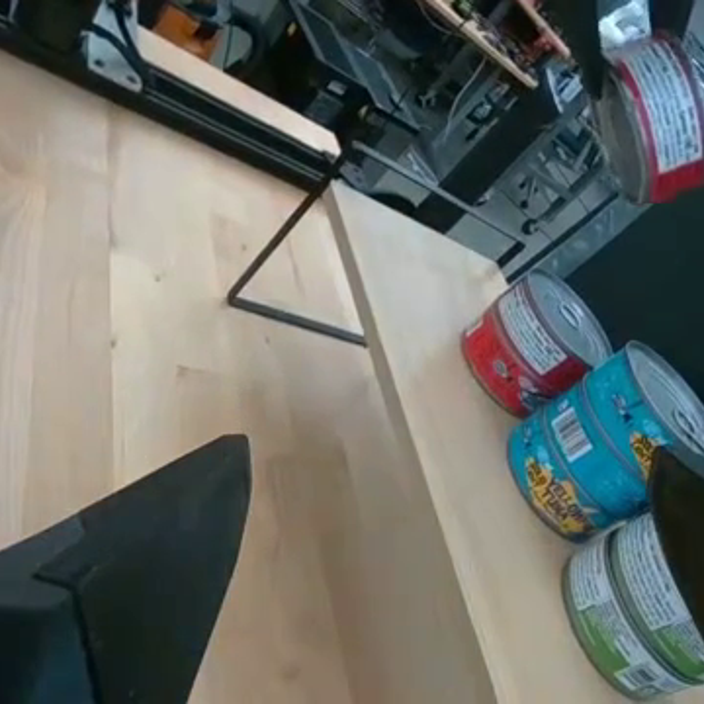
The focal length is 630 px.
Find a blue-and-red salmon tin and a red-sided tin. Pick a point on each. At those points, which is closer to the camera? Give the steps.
Blue-and-red salmon tin: at (583, 446), depth: about 35.0 cm
Red-sided tin: at (654, 118), depth: about 30.1 cm
Depths: 30.1 < 35.0
Closer: red-sided tin
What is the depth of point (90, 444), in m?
0.376
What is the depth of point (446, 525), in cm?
31.4
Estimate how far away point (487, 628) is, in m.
0.288
